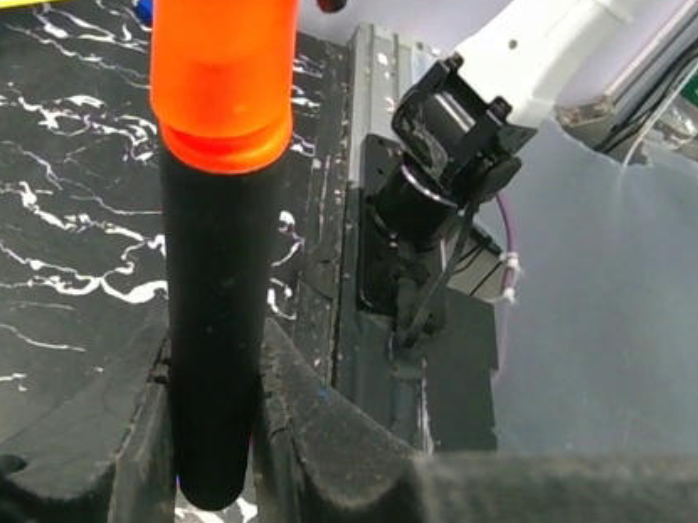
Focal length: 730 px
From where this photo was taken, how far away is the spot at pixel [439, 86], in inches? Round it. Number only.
20

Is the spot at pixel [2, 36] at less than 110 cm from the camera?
Yep

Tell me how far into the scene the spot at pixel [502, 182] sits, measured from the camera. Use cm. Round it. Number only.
52

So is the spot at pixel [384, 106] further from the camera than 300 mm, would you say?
Yep

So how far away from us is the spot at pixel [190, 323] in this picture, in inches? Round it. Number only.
4

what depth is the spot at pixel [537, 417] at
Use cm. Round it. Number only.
55

